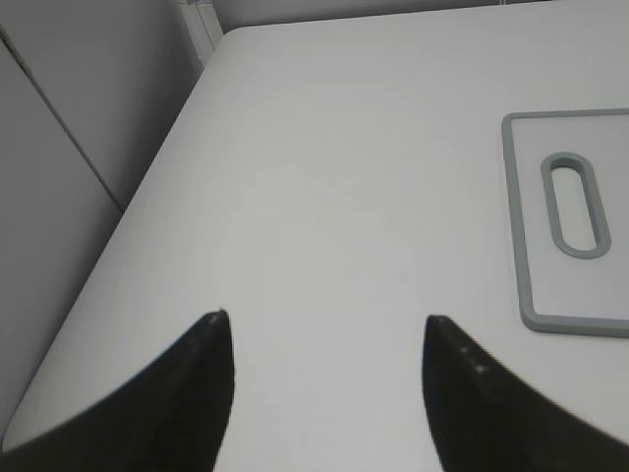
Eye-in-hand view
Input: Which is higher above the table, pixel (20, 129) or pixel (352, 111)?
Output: Pixel (20, 129)
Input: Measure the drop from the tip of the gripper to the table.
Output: 8.5 inches
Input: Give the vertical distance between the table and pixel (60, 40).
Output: 5.7 inches
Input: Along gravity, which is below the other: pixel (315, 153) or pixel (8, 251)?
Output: Pixel (315, 153)
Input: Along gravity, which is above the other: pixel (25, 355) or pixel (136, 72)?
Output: Pixel (136, 72)
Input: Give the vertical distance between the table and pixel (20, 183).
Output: 4.0 inches
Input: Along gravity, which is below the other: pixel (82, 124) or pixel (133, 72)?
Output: Pixel (133, 72)
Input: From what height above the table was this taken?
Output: 12.9 inches
